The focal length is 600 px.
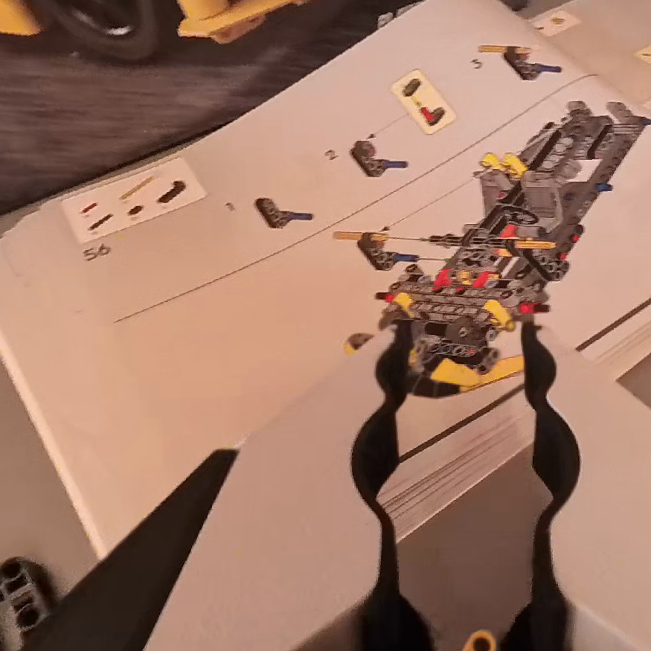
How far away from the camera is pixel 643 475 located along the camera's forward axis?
7.8 centimetres

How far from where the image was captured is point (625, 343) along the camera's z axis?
0.643 feet

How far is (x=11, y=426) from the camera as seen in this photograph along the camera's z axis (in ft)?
0.765

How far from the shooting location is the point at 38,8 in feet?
0.835

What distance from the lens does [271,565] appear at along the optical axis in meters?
0.076

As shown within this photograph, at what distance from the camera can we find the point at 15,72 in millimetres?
264

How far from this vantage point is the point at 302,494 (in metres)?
0.086
